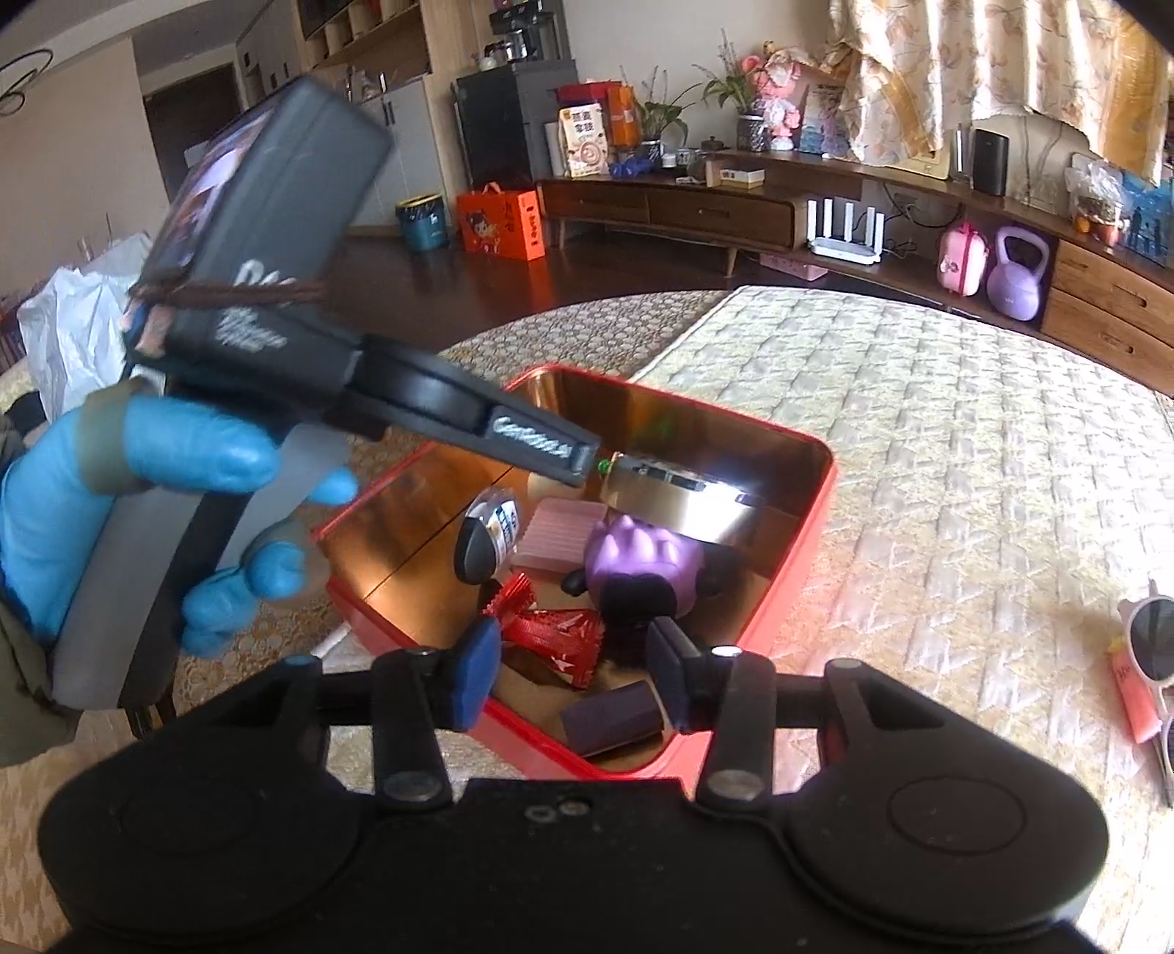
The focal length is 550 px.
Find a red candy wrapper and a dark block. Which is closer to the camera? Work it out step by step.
Red candy wrapper: at (549, 635), depth ≈ 22.0 cm
Dark block: at (613, 716), depth ≈ 19.5 cm
Comparison: 19.5 < 22.0
Closer: dark block
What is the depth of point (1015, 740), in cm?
16.5
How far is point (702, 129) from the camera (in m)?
1.747
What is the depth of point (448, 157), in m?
2.389
